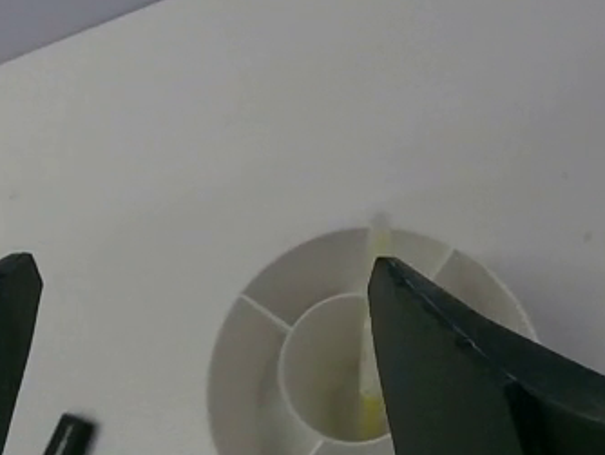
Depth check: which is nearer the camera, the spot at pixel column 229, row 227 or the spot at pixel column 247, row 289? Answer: spot at pixel column 247, row 289
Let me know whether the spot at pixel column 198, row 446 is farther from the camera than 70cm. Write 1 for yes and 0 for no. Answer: 0
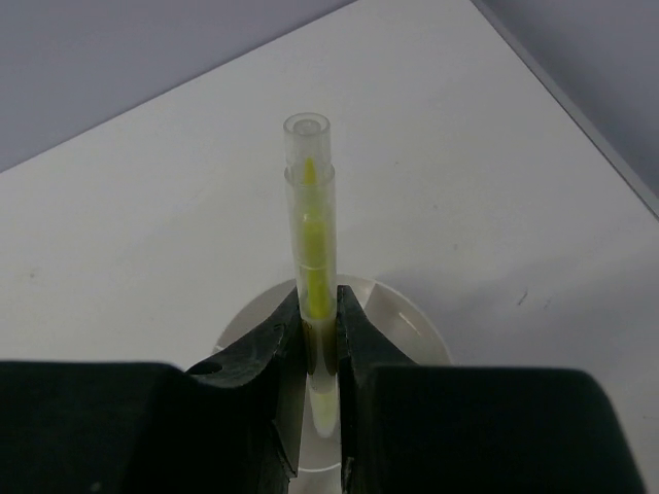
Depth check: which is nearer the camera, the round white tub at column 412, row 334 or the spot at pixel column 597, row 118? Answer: round white tub at column 412, row 334
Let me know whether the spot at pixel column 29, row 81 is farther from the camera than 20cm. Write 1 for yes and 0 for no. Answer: 1
